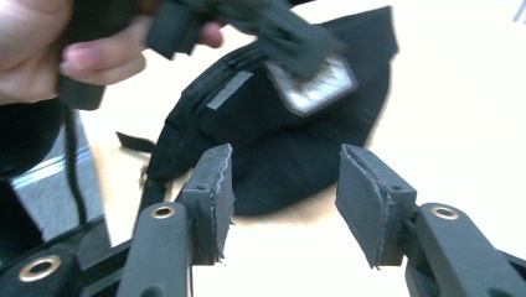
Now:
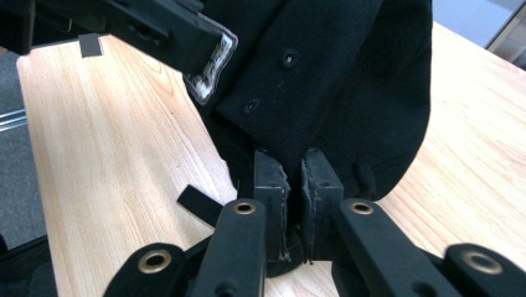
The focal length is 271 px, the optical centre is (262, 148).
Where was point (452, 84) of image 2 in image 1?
[432, 46]
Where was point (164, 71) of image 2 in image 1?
[177, 70]
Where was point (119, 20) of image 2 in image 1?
moved
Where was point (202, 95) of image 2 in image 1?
moved
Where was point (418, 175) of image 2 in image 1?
[397, 111]
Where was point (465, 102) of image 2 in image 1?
[445, 57]
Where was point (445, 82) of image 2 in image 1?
[426, 45]
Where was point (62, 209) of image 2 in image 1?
[102, 159]
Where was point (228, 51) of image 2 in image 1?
moved
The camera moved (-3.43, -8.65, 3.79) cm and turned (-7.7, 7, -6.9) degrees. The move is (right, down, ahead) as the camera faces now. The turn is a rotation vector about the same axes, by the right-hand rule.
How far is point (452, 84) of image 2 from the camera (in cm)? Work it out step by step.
In image 1: (432, 46)
Lens distortion: small
Corrected for the turn = (432, 46) rotated by (7.7, -7, 6.9) degrees = (409, 30)
Parallax in y = 30 - 84 = -54 px
Pixels from centre = 30 - 148 = -118 px
Depth = (focal length * move down - pixels from centre * move ahead) / parallax = (271 * (-8.65) - (-118) * 3.79) / (-54) = (-2344.15 - (-447.22)) / (-54) = -1896.93 / (-54) = 35.1 cm
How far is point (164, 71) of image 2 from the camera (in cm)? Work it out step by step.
In image 1: (177, 70)
Lens distortion: small
Corrected for the turn = (177, 70) rotated by (7.7, -7, 6.9) degrees = (147, 11)
Parallax in y = 11 - 71 = -60 px
Pixels from centre = 11 - 148 = -137 px
Depth = (focal length * move down - pixels from centre * move ahead) / parallax = (271 * (-8.65) - (-137) * 3.79) / (-60) = (-2344.15 - (-519.23)) / (-60) = -1824.92 / (-60) = 30.4 cm
